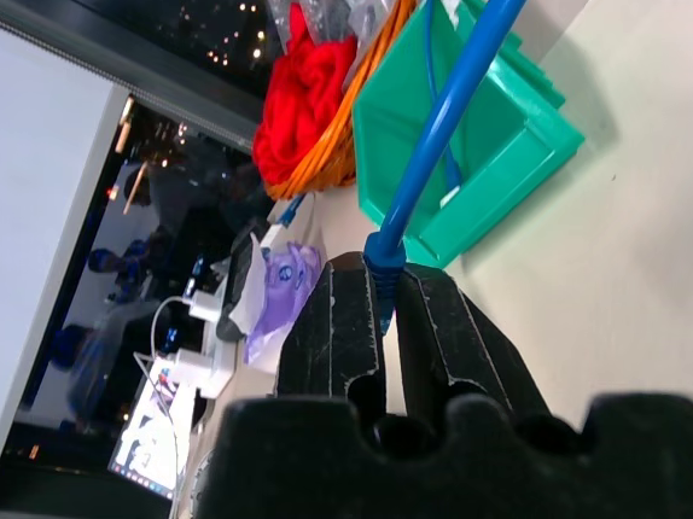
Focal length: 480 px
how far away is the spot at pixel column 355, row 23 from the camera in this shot It's 15.2 in away.
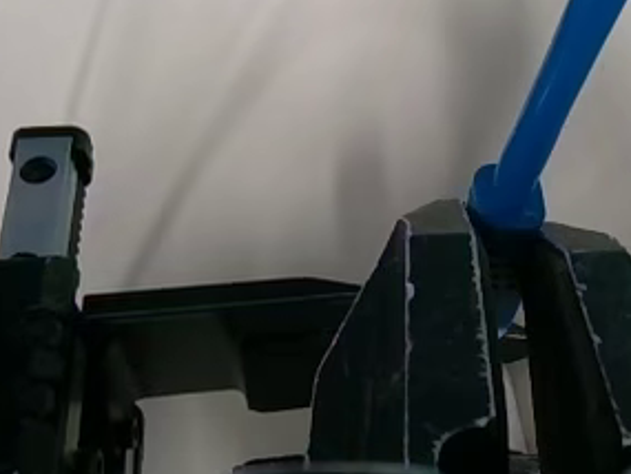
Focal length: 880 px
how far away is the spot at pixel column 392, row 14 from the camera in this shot It's 7.8 in away.
